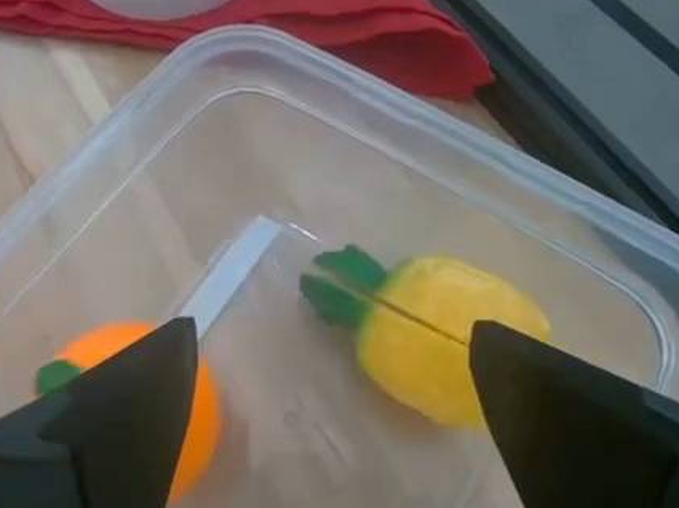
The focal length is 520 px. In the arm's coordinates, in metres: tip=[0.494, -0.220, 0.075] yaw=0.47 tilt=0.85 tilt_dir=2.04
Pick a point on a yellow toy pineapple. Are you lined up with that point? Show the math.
Yellow toy pineapple: at (409, 309)
Going straight down, the gripper lands at: (315, 428)
Error right in the image ≈ 0.027 m
Error up in the image ≈ 0.028 m
Image right, in the arm's axes = (cos(yaw), sin(yaw)) = (cos(0.47), sin(0.47)) = (0.892, 0.453)
Image up, in the arm's axes = (-sin(yaw), cos(yaw)) = (-0.453, 0.892)
Move = error right · image right + error up · image up = 0.027 · (0.892, 0.453) + 0.028 · (-0.453, 0.892) = (0.011, 0.037) m
New position = tip + move = (0.494, -0.220) + (0.011, 0.037) = (0.505, -0.183) m
Length of the move = √(0.011² + 0.037²) = 0.039 m
Lined up (within 0.02 m)? 0.039 ≥ 0.02, so no
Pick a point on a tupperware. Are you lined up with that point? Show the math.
Tupperware: at (264, 160)
Going straight down, the gripper lands at: (315, 428)
Error right in the image ≈ -0.019 m
Error up in the image ≈ 0.110 m
Image right, in the arm's axes = (cos(yaw), sin(yaw)) = (cos(0.47), sin(0.47)) = (0.892, 0.453)
Image up, in the arm's axes = (-sin(yaw), cos(yaw)) = (-0.453, 0.892)
Move = error right · image right + error up · image up = -0.019 · (0.892, 0.453) + 0.110 · (-0.453, 0.892) = (-0.067, 0.090) m
New position = tip + move = (0.494, -0.220) + (-0.067, 0.090) = (0.427, -0.130) m
Length of the move = √((-0.067)² + 0.090²) = 0.112 m
Lined up (within 0.02 m)? 0.112 ≥ 0.02, so no
